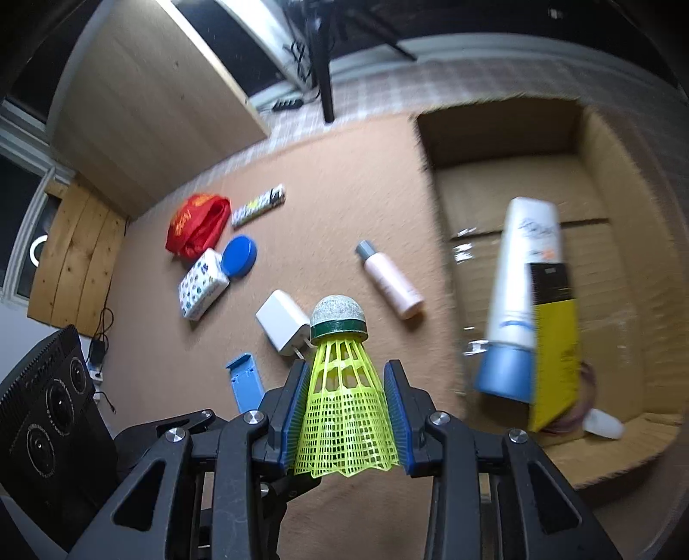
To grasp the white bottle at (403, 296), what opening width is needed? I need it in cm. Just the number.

1.8

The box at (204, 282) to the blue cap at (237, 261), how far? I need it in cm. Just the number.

4.3

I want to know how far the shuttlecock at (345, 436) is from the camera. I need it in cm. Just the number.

7.9

